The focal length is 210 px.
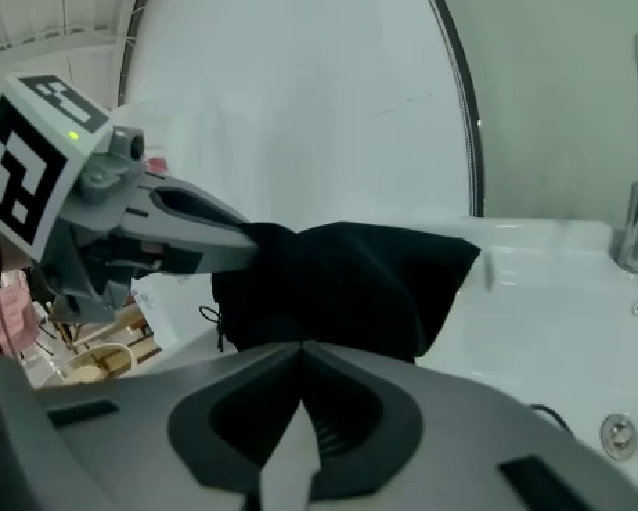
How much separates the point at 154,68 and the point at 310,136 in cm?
137.0

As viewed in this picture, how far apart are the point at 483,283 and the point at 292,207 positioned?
43.6 centimetres

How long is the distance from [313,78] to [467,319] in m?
0.490

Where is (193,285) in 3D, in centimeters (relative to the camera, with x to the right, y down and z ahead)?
(-46.1, 12.0, 68.9)

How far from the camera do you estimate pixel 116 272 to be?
0.334 feet

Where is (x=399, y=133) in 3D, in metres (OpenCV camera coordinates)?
(0.137, -0.198, 0.305)

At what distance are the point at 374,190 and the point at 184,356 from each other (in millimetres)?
389

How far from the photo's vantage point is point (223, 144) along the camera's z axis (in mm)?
597

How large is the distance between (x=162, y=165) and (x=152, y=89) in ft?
3.123

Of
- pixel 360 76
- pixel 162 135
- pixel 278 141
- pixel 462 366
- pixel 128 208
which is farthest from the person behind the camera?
pixel 162 135

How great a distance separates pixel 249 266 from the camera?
148mm

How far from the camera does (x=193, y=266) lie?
0.383 ft

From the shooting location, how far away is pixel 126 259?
0.309ft

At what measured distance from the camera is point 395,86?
0.272m

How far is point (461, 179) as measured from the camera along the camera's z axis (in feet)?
0.915

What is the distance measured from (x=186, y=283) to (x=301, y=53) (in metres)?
0.773

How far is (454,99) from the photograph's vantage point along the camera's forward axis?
0.232m

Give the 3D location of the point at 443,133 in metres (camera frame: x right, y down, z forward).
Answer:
(0.194, -0.180, 0.266)

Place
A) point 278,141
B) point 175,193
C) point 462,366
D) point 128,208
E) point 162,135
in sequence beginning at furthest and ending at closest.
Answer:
point 162,135, point 278,141, point 462,366, point 175,193, point 128,208

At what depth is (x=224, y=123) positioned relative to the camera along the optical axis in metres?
0.554

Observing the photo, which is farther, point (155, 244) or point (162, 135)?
point (162, 135)

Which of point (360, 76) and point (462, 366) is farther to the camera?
point (360, 76)

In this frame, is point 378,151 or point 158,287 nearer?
point 378,151
